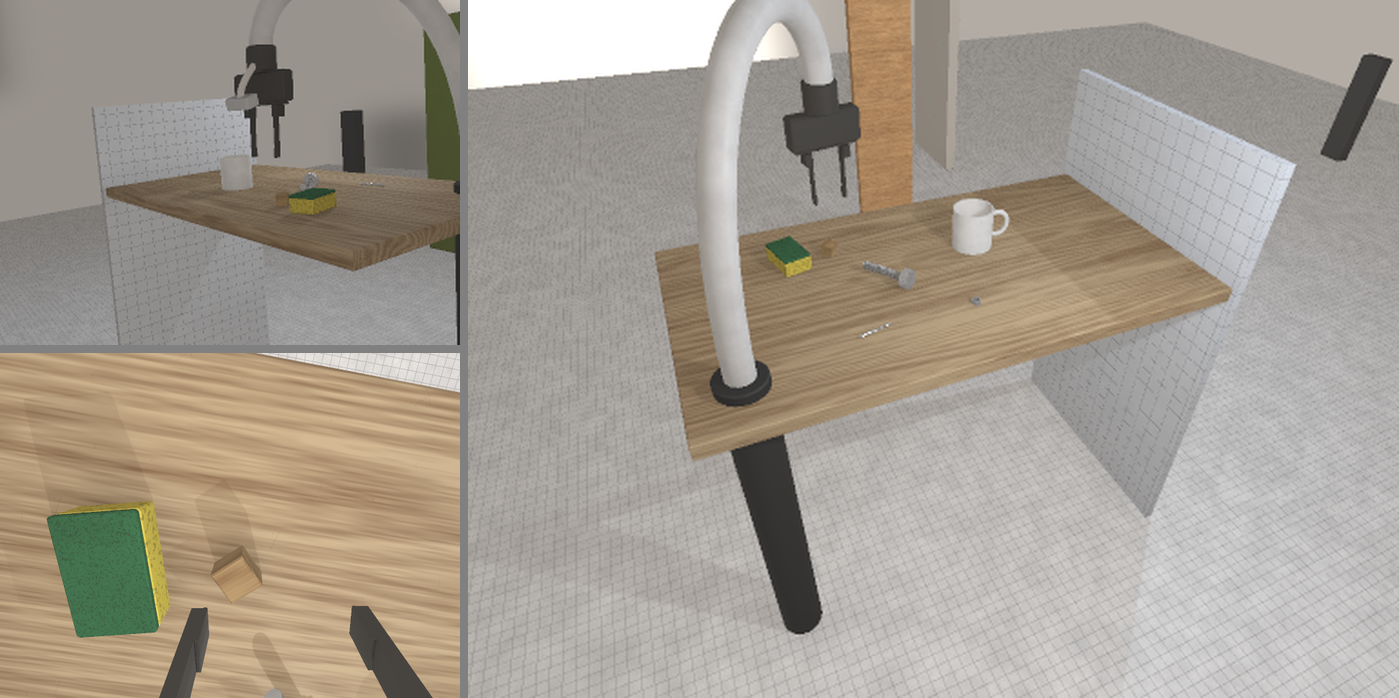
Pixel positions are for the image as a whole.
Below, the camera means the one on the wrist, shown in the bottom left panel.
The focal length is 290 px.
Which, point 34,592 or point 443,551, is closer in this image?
point 443,551

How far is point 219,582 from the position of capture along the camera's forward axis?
0.20 m

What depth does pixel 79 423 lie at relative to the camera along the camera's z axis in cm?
20.5

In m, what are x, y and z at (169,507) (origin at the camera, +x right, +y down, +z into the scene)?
(-0.044, -0.013, 0.215)

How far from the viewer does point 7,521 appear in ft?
0.74

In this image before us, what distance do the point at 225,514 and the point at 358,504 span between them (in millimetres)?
98

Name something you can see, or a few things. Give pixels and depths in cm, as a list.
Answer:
- sponge (111, 568): 19.0 cm
- cube (237, 574): 19.6 cm

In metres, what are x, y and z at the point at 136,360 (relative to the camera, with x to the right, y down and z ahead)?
(-0.060, -0.106, 0.192)

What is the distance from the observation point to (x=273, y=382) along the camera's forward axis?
18.8 centimetres

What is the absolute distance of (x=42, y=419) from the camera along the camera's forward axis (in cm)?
20.6

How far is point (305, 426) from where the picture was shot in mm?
193

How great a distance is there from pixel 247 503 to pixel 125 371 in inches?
4.63

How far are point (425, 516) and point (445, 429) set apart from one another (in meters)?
0.06

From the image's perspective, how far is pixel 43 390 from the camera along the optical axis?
0.20m

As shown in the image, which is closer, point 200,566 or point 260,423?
point 260,423

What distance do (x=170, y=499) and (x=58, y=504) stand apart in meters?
0.08

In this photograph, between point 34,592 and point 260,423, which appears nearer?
point 260,423

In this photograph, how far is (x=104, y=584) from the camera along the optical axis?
0.635 ft
